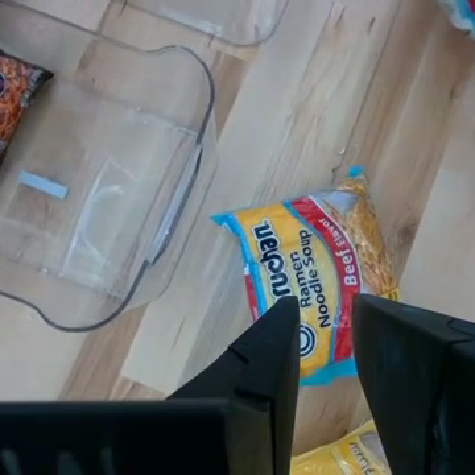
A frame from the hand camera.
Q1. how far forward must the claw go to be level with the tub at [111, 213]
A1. The axial distance from the jaws to the tub at [111, 213] is 0.228 m.

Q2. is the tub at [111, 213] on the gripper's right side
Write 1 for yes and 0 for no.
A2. 0

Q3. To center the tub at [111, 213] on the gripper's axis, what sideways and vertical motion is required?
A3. Aligning the claw with the tub at [111, 213] in the gripper's frame takes 0.148 m to the left and 0.039 m down.

